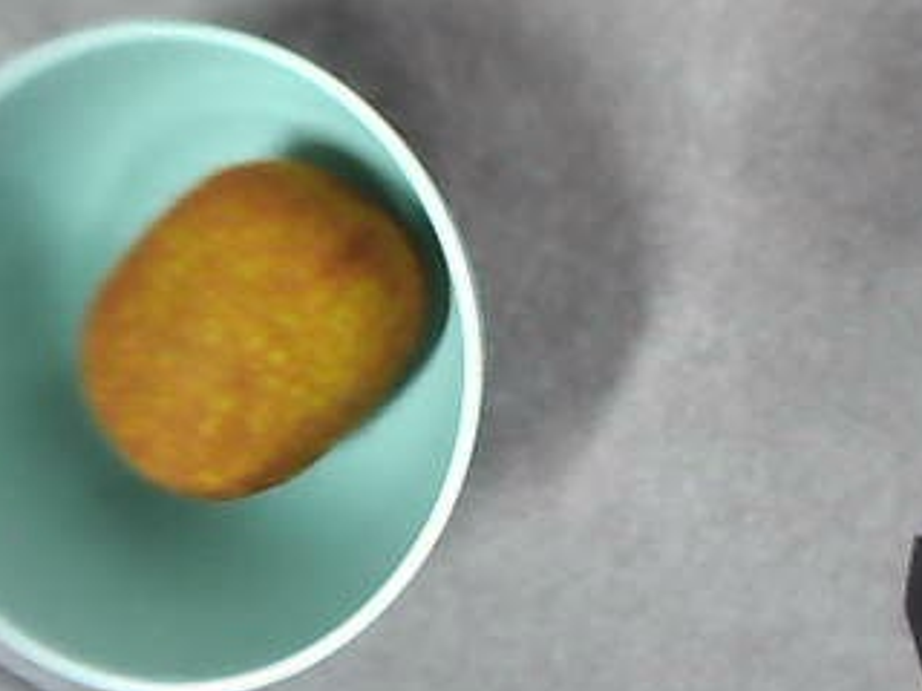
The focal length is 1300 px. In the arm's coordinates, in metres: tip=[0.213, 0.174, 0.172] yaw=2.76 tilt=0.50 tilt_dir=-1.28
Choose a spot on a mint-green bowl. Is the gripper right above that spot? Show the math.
Mint-green bowl: at (139, 591)
Spot straight below the gripper: (662, 422)
Error right in the picture ≈ -0.095 m
Error up in the picture ≈ -0.033 m
Picture right, in the arm's axes = (cos(yaw), sin(yaw)) = (cos(2.76), sin(2.76)) = (-0.928, 0.372)
Picture up, in the arm's axes = (-sin(yaw), cos(yaw)) = (-0.372, -0.928)
Move = error right * picture right + error up * picture up = -0.095 * (-0.928, 0.372) + (-0.033) * (-0.372, -0.928) = (0.100, -0.005) m
New position = tip + move = (0.213, 0.174) + (0.100, -0.005) = (0.313, 0.169) m
Length of the move = sqrt(0.100^2 + (-0.005)^2) = 0.100 m
Lined up (within 0.02 m)? 0.100 >= 0.02, so no
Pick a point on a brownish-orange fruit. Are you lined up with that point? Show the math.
Brownish-orange fruit: at (263, 318)
Spot straight below the gripper: (662, 422)
Error right in the picture ≈ -0.065 m
Error up in the picture ≈ 0.021 m
Picture right, in the arm's axes = (cos(yaw), sin(yaw)) = (cos(2.76), sin(2.76)) = (-0.928, 0.372)
Picture up, in the arm's axes = (-sin(yaw), cos(yaw)) = (-0.372, -0.928)
Move = error right * picture right + error up * picture up = -0.065 * (-0.928, 0.372) + 0.021 * (-0.372, -0.928) = (0.053, -0.044) m
New position = tip + move = (0.213, 0.174) + (0.053, -0.044) = (0.266, 0.130) m
Length of the move = sqrt(0.053^2 + (-0.044)^2) = 0.069 m
Lined up (within 0.02 m)? 0.069 >= 0.02, so no
